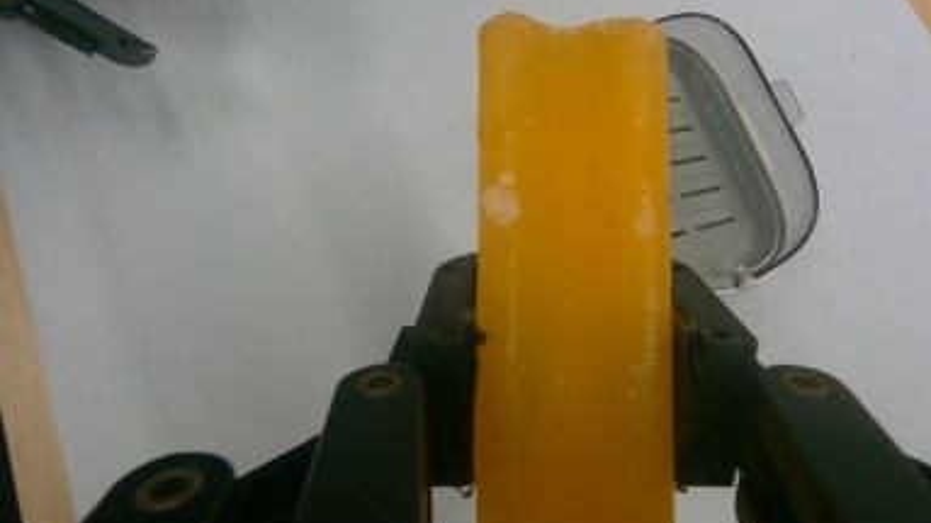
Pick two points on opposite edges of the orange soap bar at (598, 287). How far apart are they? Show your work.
True size: about 3.0 cm
Edges: (477, 287), (669, 287)
Size in the image = 669 - 477 = 192 px
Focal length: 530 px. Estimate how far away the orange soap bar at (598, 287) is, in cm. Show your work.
Distance = focal length * true size / size in the image = 530 * 3.0 / 192 = 8.3 cm
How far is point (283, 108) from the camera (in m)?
0.272
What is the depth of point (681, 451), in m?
0.080
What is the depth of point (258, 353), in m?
0.241
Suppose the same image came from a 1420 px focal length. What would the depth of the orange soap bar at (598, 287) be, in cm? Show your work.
Distance = focal length * true size / size in the image = 1420 * 3.0 / 192 = 22.2 cm
